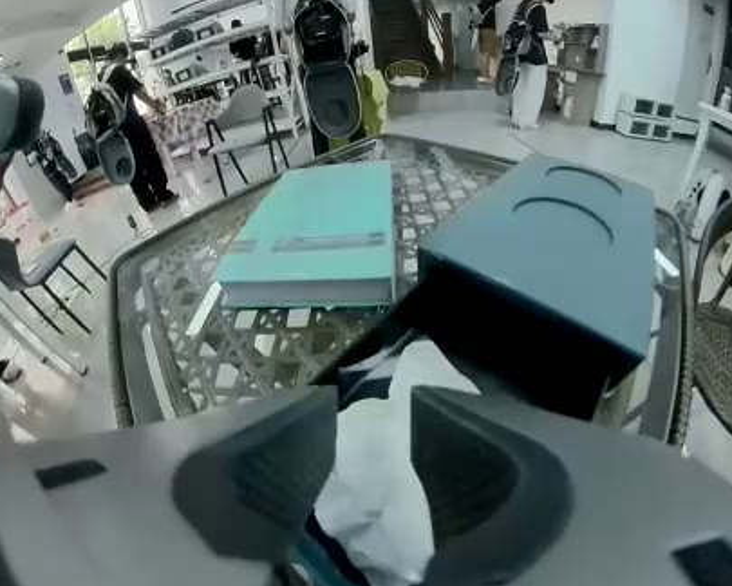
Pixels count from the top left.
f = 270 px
further back: the surface at (362, 190) or the surface at (366, 154): The surface at (366, 154).
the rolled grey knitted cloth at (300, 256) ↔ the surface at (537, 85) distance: Not in frame.
the surface at (183, 178) distance from viewpoint: 266.5 cm.
box visible: Yep.
